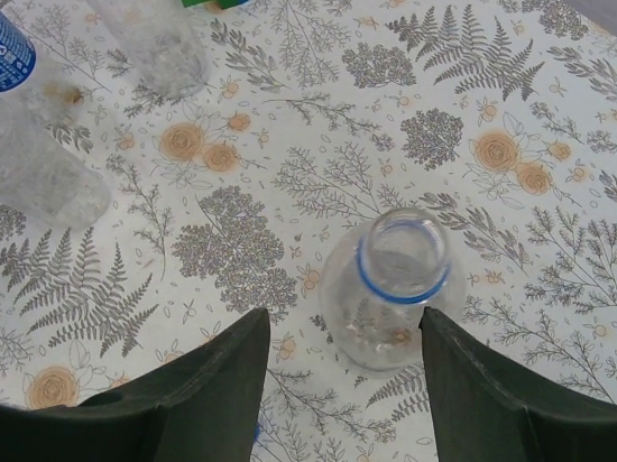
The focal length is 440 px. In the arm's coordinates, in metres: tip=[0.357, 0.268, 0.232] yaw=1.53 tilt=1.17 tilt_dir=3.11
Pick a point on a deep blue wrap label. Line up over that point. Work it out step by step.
Deep blue wrap label: pixel (14, 55)
Going straight down, the gripper lands at: (352, 364)
Offset right in the image ≈ -0.258 m
Offset up in the image ≈ 0.223 m
Image right, in the arm's axes = (cos(yaw), sin(yaw)) = (cos(1.53), sin(1.53)) = (0.041, 0.999)
Image up, in the arm's axes = (-sin(yaw), cos(yaw)) = (-0.999, 0.041)
Move = offset right × image right + offset up × image up = -0.258 × (0.041, 0.999) + 0.223 × (-0.999, 0.041) = (-0.233, -0.249) m
Goal = tip + move = (0.357, 0.268) + (-0.233, -0.249) = (0.124, 0.019) m
Distance to move = √((-0.233)² + (-0.249)²) = 0.341 m
Lined up already (within 0.02 m)? 0.341 ≥ 0.02, so no
